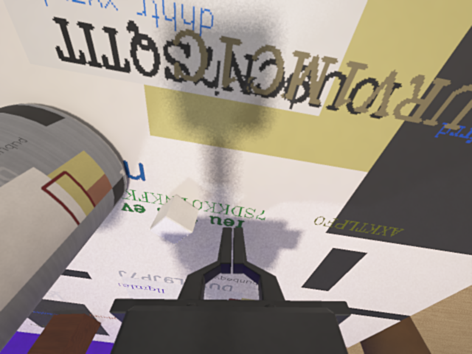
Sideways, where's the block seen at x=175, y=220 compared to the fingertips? 3.5 centimeters left
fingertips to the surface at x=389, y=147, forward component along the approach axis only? 1.0 centimeters
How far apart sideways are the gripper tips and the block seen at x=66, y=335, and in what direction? 23.9 centimeters left
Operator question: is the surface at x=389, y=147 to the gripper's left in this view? no
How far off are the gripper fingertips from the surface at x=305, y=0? 12.5 centimeters
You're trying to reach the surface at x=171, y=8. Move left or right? left
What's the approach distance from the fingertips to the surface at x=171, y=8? 1.9 centimeters
